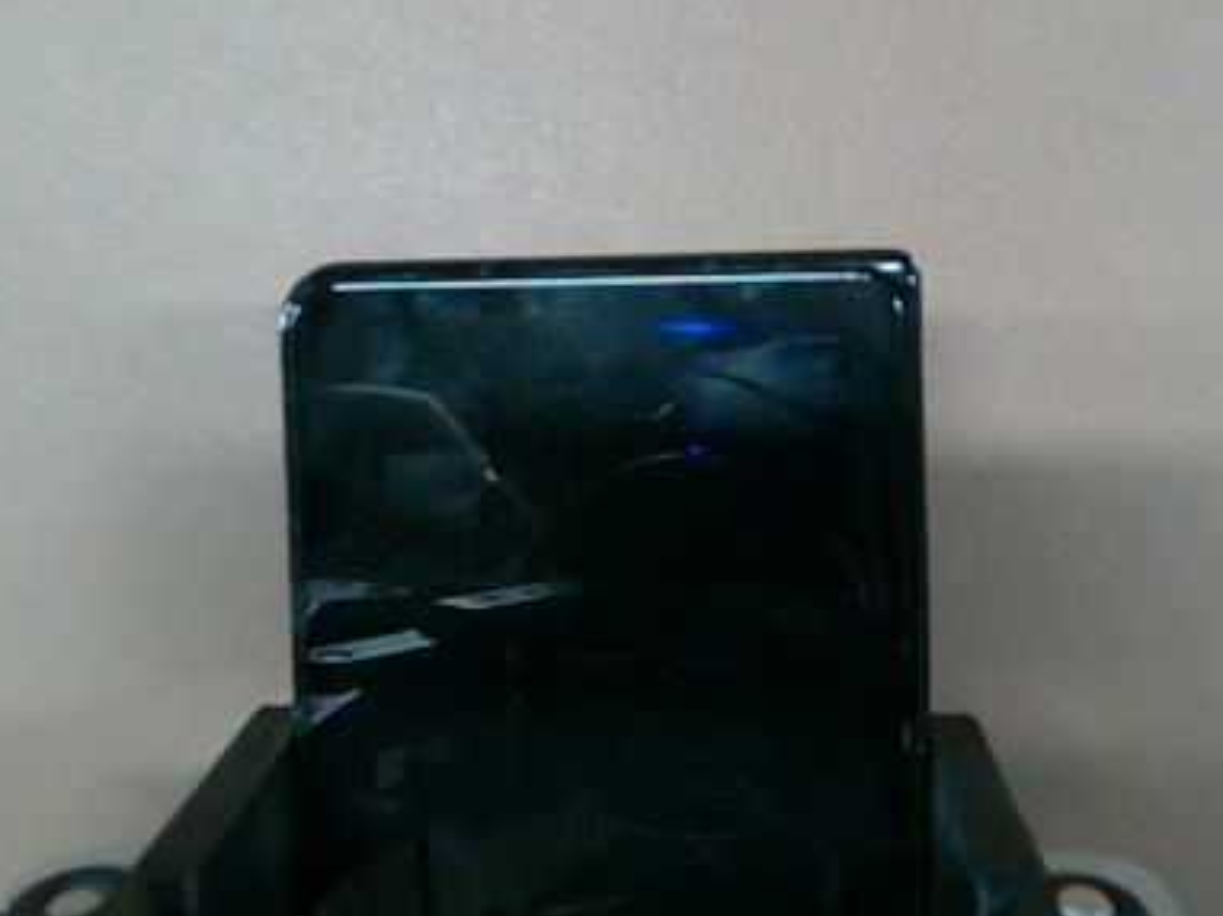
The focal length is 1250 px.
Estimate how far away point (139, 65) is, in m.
0.17
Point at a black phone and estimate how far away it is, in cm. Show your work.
Pixel: (609, 517)
Edges: (295, 660), (922, 643)
Apparent span = √((922 − 295)² + (660 − 643)²) = 627 px
Real span ≈ 6.8 cm
Depth = focal length × real span / apparent span = 1250 × 6.8 / 627 = 13.6 cm
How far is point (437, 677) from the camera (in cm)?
13.5
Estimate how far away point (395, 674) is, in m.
0.14
